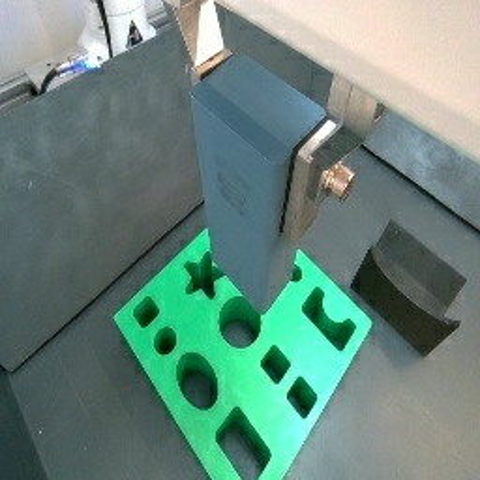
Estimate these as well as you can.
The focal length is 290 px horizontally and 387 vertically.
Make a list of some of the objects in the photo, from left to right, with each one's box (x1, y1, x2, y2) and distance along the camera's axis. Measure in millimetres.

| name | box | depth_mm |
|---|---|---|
| green shape sorting board | [114, 231, 371, 480] | 331 |
| black curved block | [351, 221, 465, 354] | 411 |

